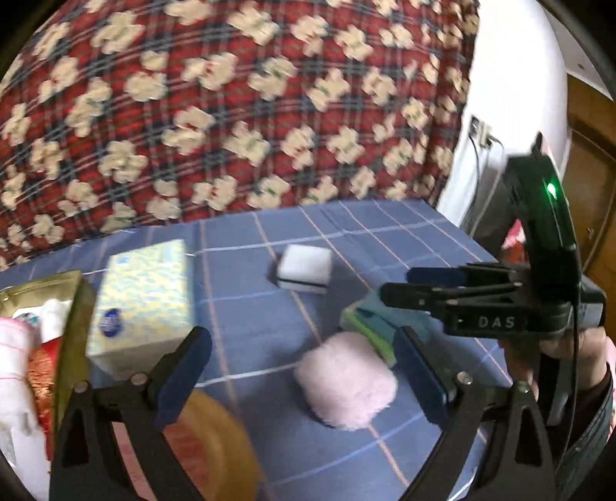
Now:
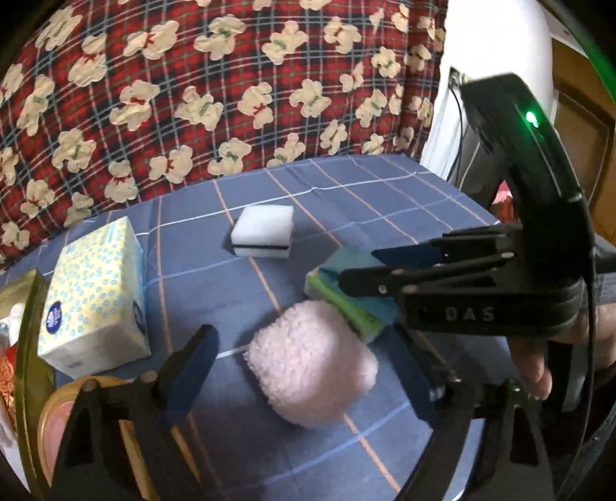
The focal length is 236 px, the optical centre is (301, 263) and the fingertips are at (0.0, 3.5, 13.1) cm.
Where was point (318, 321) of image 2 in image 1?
[355, 348]
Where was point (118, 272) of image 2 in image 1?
[183, 292]
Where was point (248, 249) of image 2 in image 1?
[291, 283]
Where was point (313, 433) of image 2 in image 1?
[342, 437]
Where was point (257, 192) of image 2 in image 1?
[294, 230]
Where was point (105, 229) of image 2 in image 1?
[161, 247]
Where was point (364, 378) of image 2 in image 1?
[386, 394]
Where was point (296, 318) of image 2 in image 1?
[337, 344]
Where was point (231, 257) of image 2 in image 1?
[275, 289]
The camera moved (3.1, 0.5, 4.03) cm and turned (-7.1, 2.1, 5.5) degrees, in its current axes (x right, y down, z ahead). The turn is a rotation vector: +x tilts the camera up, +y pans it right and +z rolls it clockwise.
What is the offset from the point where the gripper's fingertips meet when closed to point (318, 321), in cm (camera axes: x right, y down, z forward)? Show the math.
Match in image 1: (355, 348)
Lens distortion: too large to triangulate
Depth by eye ≈ 14.0 cm
Right of the camera = (x − centre x) × depth / focal length = (318 − 301) × 14.0 / 236 = 1.0 cm
Down from the camera = (y − centre y) × depth / focal length = (321 − 263) × 14.0 / 236 = 3.4 cm
Offset = (right, down, depth) − fingertips = (1.0, 3.4, 14.0) − (0.0, 3.5, 13.1) = (1.0, -0.1, 0.9) cm
Between the fingers? maybe
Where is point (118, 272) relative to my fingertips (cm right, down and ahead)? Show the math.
Match in image 1: (183, 292)
Lens distortion: too large to triangulate
Depth by eye ≈ 13.3 cm
Right of the camera ≈ -13.3 cm
Down from the camera ≈ 0.6 cm
Offset = (right, down, depth) − fingertips = (-13.3, 0.6, 13.3) − (0.0, 3.5, 13.1) = (-13.3, -2.9, 0.2) cm
Between the fingers? no
